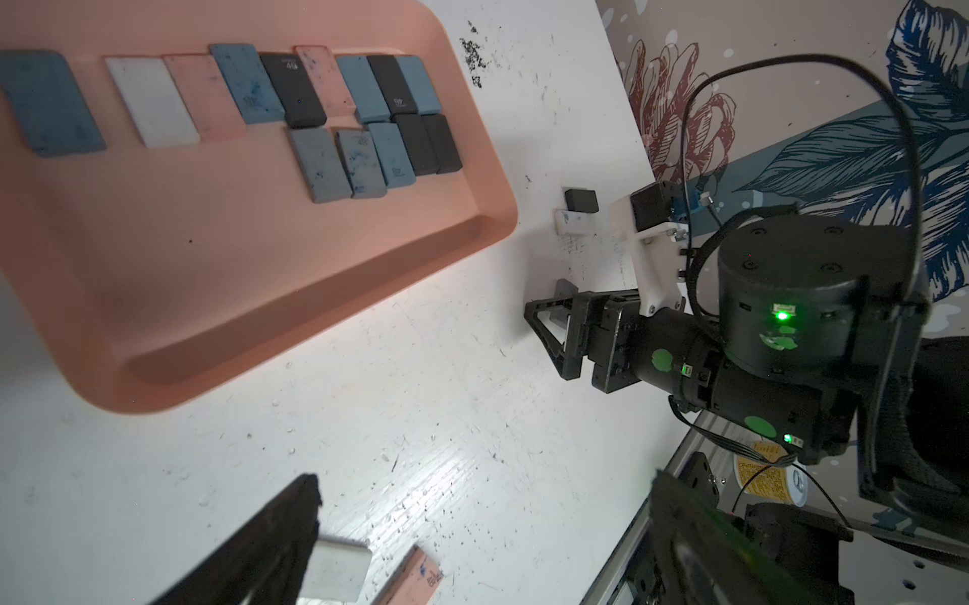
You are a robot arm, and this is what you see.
Prompt: Is the left half of the image free of the pink eraser @ (321, 66)?
Options: no | yes
Response: no

Prompt: If the pink eraser @ (321, 66) were shoved to the right across the picture, would it head toward the edge or the middle?
Options: the middle | the edge
Response: the middle

